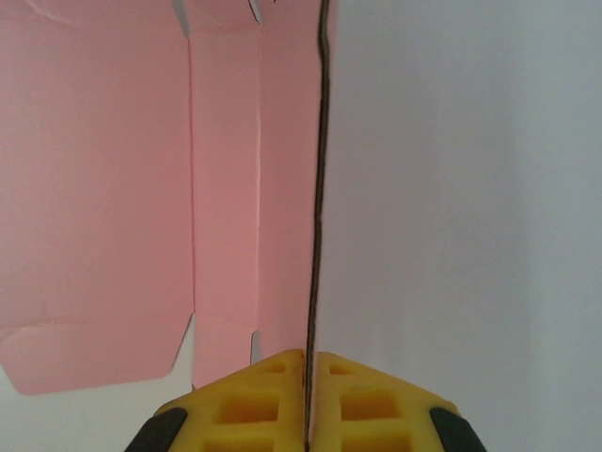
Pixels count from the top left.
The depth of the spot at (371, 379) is 0.07 metres.
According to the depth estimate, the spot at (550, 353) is 0.28 metres from the camera.
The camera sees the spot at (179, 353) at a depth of 0.20 metres.
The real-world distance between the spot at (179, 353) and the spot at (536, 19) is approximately 0.32 metres.
